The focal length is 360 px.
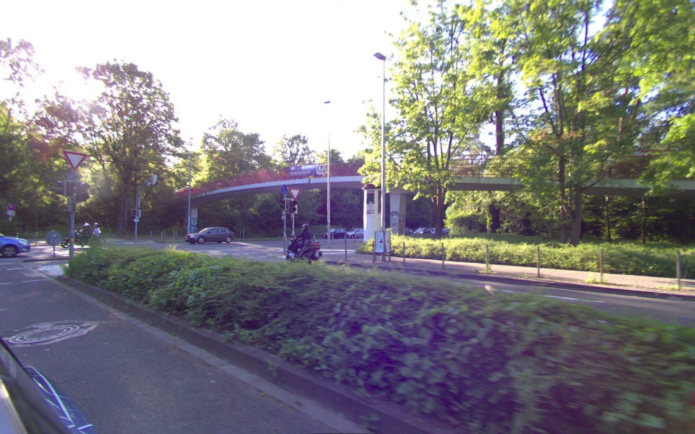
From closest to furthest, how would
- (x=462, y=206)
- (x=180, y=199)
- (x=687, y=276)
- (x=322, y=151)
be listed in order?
(x=687, y=276) < (x=462, y=206) < (x=180, y=199) < (x=322, y=151)

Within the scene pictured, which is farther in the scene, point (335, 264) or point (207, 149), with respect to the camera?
point (207, 149)

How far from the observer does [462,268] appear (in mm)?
13468

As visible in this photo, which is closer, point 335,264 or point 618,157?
point 618,157

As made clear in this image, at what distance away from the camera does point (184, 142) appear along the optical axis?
1744 inches

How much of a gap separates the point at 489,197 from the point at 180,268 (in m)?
28.0

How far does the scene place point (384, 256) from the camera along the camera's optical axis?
1799 centimetres

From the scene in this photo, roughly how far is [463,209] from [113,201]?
1556 inches

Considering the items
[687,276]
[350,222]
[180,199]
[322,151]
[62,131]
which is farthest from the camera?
[322,151]

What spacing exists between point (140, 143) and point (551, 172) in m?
37.2

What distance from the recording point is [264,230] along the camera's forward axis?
4752 cm

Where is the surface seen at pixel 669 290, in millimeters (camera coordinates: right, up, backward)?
(7741, -1714, -8542)

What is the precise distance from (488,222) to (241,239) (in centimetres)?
2951

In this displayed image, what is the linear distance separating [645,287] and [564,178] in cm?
583

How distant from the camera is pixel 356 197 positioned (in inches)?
2820

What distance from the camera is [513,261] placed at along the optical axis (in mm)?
13711

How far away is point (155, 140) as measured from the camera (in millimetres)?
42761

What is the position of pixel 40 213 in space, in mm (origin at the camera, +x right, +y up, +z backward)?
(-38281, 252, -45845)

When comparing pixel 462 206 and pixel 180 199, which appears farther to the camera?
pixel 180 199

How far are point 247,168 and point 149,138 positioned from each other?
18936 mm

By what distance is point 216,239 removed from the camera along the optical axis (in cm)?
3101

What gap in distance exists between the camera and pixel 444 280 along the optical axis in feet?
37.1

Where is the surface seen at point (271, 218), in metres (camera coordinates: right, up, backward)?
(-9.37, -0.34, -47.92)
